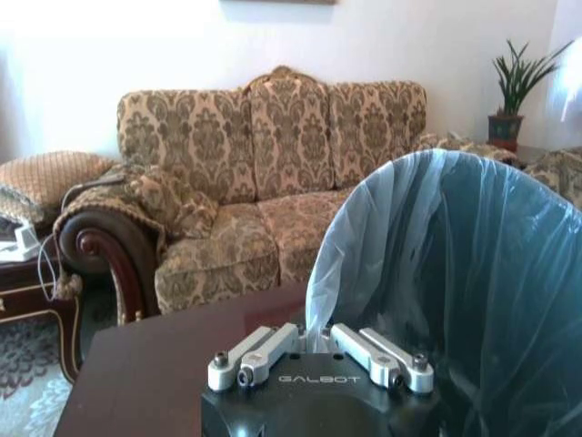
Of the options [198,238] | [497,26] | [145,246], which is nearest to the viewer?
[145,246]

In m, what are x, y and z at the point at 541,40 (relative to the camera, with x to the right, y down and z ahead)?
(2.398, -1.314, 2.863)

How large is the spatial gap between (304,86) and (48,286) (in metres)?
1.62

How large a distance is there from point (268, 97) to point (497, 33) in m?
2.27

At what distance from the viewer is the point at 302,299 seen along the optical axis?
959 millimetres

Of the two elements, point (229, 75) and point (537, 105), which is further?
point (537, 105)

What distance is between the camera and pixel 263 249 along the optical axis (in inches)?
55.51

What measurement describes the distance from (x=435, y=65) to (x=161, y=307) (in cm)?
257.0

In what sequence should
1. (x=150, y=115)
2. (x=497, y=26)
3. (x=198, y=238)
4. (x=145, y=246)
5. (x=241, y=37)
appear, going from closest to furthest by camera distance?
(x=145, y=246) → (x=198, y=238) → (x=150, y=115) → (x=241, y=37) → (x=497, y=26)

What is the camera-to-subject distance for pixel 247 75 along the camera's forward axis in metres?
2.14

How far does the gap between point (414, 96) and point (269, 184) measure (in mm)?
1199

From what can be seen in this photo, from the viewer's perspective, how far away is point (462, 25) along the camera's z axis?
8.416ft

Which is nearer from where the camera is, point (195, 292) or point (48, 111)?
point (195, 292)

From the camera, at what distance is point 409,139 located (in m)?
2.23

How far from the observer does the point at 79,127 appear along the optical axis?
1901 millimetres

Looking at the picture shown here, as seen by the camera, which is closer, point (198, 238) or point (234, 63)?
point (198, 238)

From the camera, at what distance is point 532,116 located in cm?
288.0

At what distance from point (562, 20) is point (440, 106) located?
135.2 cm

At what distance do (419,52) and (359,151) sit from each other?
3.271ft

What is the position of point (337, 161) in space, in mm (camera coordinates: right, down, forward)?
(305, -317, 2100)

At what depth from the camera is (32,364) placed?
1514mm

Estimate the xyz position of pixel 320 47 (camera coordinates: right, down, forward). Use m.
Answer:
(0.196, -0.989, 2.249)

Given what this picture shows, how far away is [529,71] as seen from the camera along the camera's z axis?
8.200 ft
